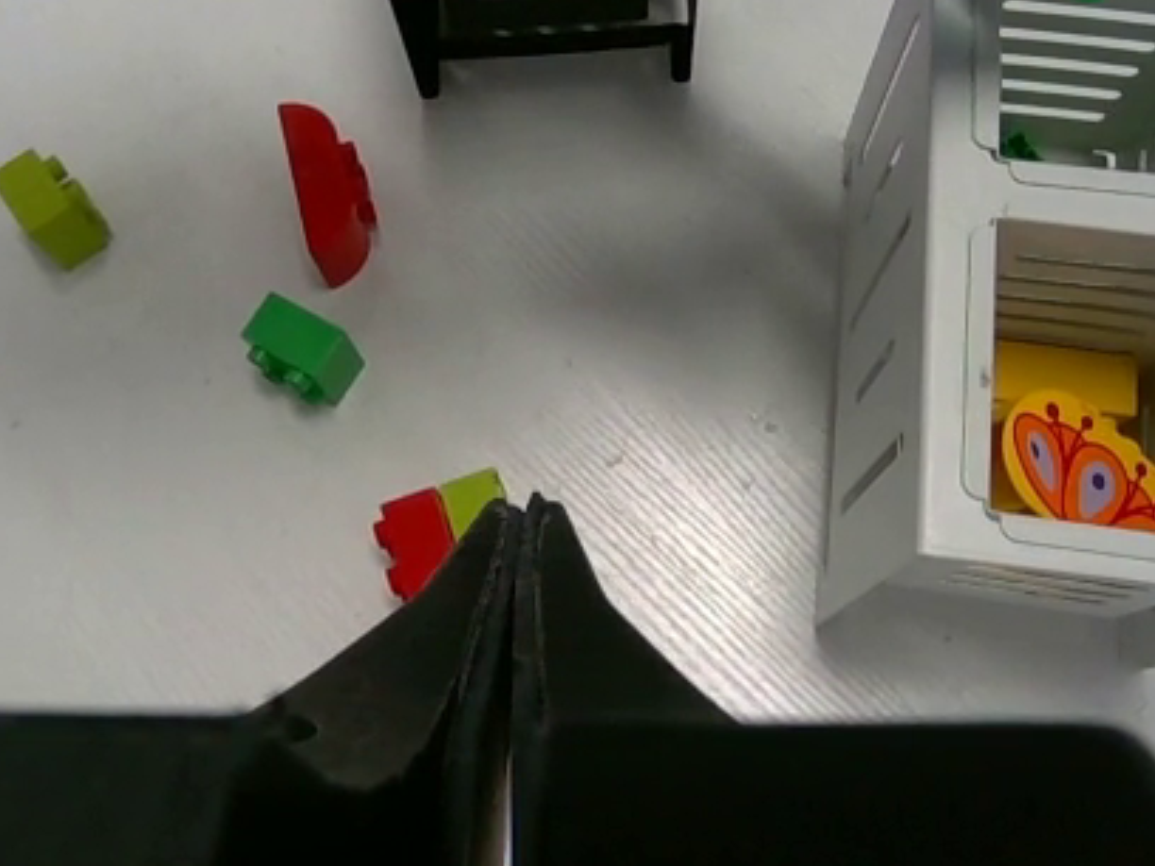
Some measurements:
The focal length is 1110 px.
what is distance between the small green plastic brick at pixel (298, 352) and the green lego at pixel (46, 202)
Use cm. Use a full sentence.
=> The 3D distance between the small green plastic brick at pixel (298, 352) and the green lego at pixel (46, 202) comes to 11.5 centimeters.
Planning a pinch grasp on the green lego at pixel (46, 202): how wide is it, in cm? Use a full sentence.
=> To grasp the green lego at pixel (46, 202), the gripper must open about 2.5 centimeters.
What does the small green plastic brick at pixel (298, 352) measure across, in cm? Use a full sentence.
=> The real width of the small green plastic brick at pixel (298, 352) is roughly 2.6 centimeters.
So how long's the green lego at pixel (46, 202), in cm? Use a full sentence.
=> A ruler laid along the green lego at pixel (46, 202) would read about 4.4 centimeters.
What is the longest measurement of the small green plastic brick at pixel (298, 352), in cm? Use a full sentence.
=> At its longest, the small green plastic brick at pixel (298, 352) measures roughly 4.2 centimeters.
